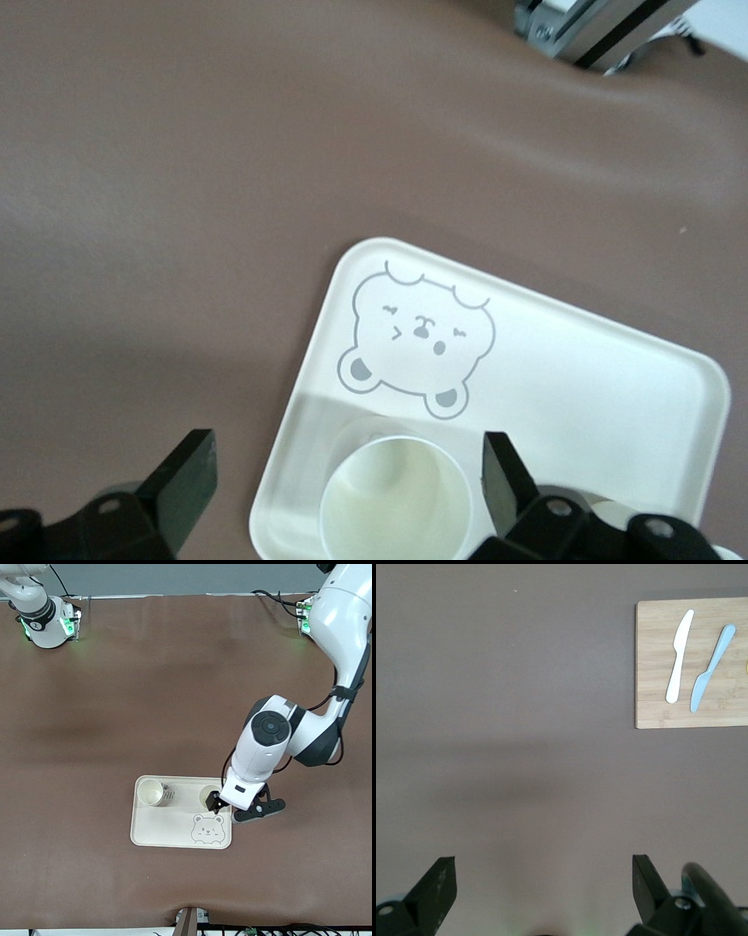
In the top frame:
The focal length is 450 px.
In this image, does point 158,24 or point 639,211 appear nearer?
point 158,24

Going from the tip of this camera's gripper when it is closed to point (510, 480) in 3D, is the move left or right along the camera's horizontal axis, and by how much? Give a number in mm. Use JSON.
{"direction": "right", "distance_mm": 45}

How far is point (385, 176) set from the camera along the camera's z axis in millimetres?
309

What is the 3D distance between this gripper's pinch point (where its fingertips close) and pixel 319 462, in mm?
136

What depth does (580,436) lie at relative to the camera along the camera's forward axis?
323 mm

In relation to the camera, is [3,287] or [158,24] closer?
[3,287]

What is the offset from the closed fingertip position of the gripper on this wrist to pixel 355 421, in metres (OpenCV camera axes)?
(-0.004, 0.027, 0.129)

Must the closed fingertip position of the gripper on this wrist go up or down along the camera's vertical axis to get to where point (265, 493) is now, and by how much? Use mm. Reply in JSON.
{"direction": "down", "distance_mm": 67}

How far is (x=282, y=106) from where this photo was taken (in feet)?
0.986

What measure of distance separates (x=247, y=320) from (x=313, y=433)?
0.084 metres

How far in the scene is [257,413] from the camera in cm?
29.0

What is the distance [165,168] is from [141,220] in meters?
0.036

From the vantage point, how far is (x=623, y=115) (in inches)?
13.39

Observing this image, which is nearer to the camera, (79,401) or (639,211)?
(79,401)

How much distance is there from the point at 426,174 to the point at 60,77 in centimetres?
23.9

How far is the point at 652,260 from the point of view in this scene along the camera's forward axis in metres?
0.339

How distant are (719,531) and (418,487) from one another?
0.248 metres

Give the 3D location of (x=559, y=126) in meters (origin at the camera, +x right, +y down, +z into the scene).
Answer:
(0.133, -0.117, 0.331)

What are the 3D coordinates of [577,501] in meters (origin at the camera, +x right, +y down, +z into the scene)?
(0.143, 0.154, 0.320)

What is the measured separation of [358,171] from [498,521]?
23.4 centimetres

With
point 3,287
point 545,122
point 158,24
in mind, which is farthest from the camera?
point 545,122

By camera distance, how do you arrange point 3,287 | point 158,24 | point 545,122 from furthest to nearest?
point 545,122
point 158,24
point 3,287

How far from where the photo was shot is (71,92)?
280 millimetres

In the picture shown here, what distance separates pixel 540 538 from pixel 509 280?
0.785ft

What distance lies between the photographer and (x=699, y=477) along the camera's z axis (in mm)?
336

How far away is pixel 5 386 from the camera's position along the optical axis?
10.55 inches

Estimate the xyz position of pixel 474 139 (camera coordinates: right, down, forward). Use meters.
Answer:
(0.068, -0.103, 0.320)
